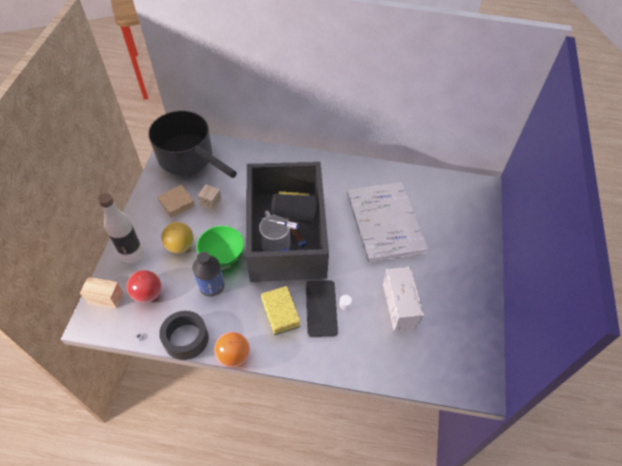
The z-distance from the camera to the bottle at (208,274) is 1.3 meters.
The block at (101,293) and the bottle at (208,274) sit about 0.3 meters from each other.
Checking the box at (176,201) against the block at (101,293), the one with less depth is the block.
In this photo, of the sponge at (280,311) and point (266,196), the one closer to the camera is the sponge at (280,311).
